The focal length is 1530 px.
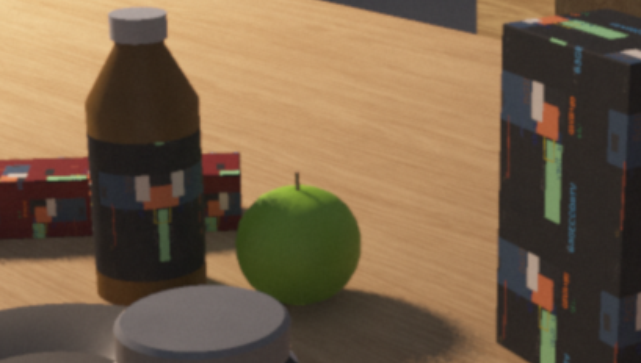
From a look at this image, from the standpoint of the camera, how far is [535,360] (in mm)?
739

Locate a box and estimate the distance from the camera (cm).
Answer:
(30, 199), 91.6 cm

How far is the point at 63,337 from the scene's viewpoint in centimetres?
76.9

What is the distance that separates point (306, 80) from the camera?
4.141 ft

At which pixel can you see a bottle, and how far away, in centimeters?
(144, 165), 79.6 centimeters

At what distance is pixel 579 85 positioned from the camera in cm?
67.1

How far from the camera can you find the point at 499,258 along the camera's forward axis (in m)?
0.752
